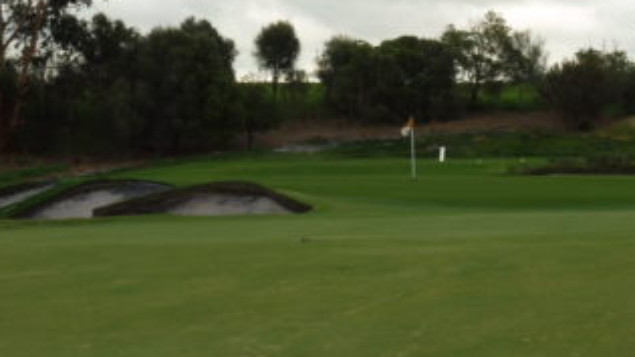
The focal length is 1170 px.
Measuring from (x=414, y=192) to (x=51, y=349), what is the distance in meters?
28.3

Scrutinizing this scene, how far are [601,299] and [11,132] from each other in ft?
206

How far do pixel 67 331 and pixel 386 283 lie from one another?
371cm

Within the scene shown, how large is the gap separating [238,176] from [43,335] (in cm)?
4070

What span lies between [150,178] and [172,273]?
3639cm

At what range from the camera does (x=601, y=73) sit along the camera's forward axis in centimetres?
7237

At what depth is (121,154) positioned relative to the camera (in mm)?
73033

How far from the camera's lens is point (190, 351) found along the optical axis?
30.5 feet

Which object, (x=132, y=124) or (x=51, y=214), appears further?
(x=132, y=124)

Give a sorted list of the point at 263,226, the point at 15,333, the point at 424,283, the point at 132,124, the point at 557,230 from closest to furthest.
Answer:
the point at 15,333 < the point at 424,283 < the point at 557,230 < the point at 263,226 < the point at 132,124

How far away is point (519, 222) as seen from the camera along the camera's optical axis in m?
24.3

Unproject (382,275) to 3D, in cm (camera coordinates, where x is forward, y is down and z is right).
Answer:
(1364, 112, 75)

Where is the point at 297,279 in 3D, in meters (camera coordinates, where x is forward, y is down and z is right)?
(13.59, 1.15, -0.22)

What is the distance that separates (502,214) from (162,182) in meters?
20.3

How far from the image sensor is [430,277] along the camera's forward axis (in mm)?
13211

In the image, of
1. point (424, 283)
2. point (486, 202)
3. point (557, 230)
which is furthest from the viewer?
point (486, 202)

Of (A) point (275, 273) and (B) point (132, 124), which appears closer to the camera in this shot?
(A) point (275, 273)

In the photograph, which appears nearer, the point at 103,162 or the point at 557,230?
the point at 557,230

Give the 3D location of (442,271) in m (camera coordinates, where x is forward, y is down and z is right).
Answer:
(13.75, 1.09, 1.47)

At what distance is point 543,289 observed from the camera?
39.1ft

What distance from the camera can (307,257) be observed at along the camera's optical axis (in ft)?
53.1

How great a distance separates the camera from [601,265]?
1371cm

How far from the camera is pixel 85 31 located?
70.9 m
